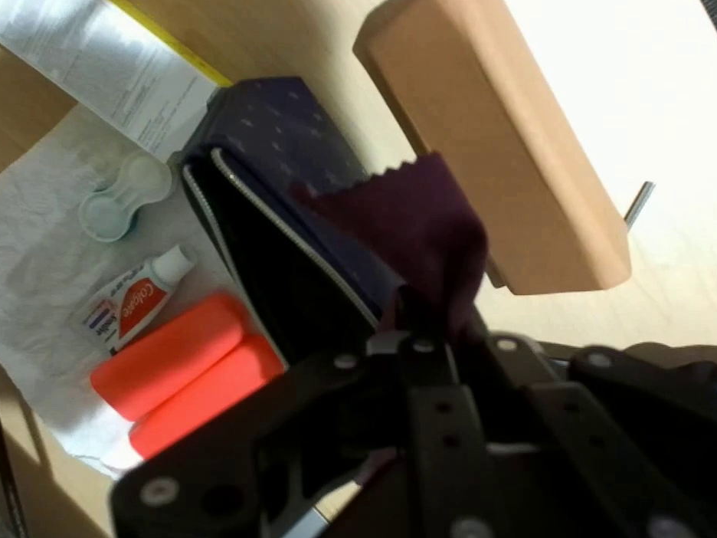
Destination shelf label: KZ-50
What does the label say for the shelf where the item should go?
KZ-50
Give me the depth of the yellow-edged box seen at column 99, row 65. Answer in a sentence.
The camera is 27.6 cm from the yellow-edged box seen at column 99, row 65.
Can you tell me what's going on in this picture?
A black robotic gripper is over a light wooden surface with an open dark blue zippered pouch, a tan case, a small toothpaste tube, a contact lens case and a red-orange object on white paper.
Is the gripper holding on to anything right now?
Yes, it is holding a piece of dark maroon cloth with a zigzag-cut edge.
Camera distance of the pencil case seen at column 271, row 151? Answer in a sentence.
The pencil case seen at column 271, row 151 sits about 22.2 cm away.
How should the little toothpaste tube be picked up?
Gently, without squeezing it hard.
Estimate depth: the Colgate tube seen at column 137, row 299. Tell me briefly.
That's 33.1 cm.
